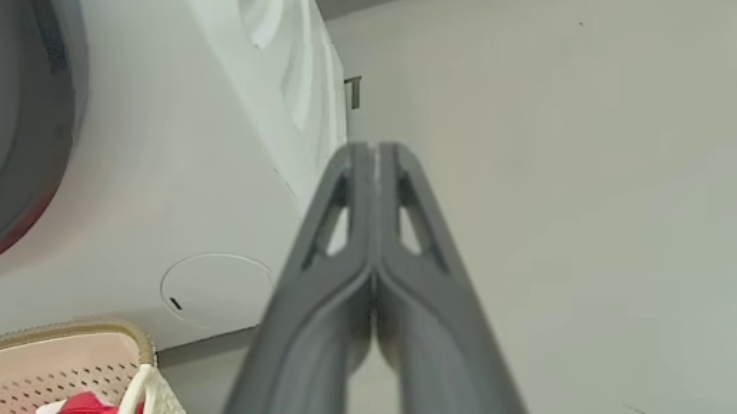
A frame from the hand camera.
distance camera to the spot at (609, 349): 59.1 cm.
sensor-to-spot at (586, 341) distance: 60.2 cm.
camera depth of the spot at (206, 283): 64.5 cm.
